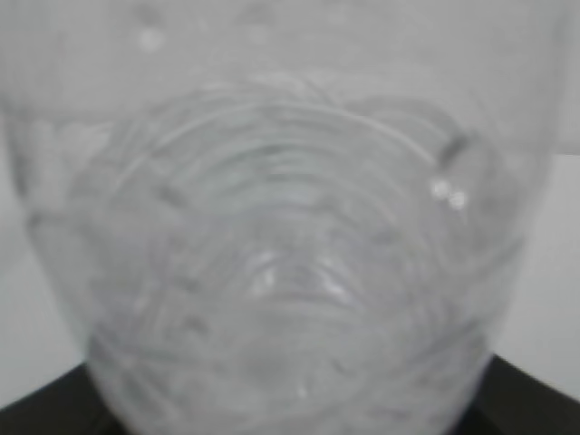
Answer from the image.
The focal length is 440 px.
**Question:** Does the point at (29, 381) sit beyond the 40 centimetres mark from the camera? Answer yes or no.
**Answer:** no

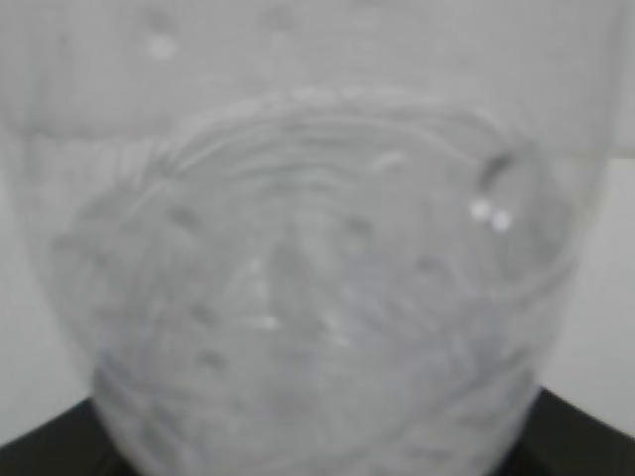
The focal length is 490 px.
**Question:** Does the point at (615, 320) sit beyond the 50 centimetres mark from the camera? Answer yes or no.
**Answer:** no

